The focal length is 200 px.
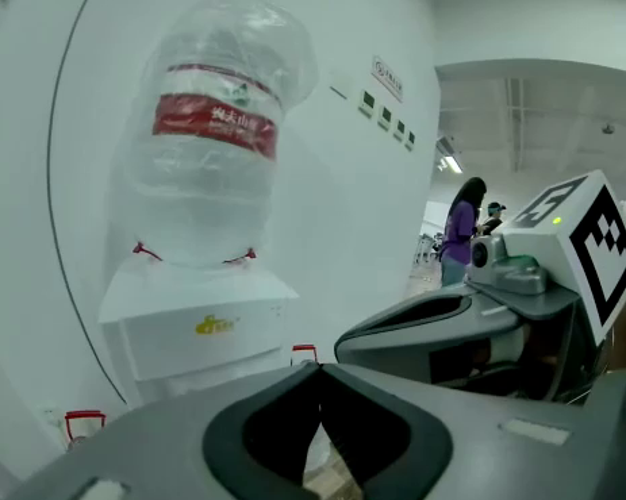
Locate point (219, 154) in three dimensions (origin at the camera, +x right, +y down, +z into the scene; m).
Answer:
(-0.120, -0.124, 0.241)

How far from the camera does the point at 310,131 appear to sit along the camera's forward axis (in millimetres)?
600

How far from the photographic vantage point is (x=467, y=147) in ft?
12.555

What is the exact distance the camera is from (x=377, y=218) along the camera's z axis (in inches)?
36.81

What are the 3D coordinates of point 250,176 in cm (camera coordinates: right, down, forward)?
(-9.1, -10.9, 28.7)

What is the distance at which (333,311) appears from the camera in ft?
2.857

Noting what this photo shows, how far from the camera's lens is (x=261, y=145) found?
0.920 feet

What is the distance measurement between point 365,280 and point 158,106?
97.3 centimetres

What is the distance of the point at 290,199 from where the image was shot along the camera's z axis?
61.0 cm

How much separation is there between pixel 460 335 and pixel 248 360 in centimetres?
35.9

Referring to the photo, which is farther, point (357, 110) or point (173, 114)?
point (357, 110)

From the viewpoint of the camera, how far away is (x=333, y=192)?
0.719m

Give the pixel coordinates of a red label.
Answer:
[212, 127]

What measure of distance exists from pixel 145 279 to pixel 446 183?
6.464 metres

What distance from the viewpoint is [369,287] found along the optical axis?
1.030 meters

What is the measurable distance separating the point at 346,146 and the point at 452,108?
3.828m

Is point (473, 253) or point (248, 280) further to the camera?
point (248, 280)

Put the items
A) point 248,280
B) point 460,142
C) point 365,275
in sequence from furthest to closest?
point 460,142 → point 365,275 → point 248,280
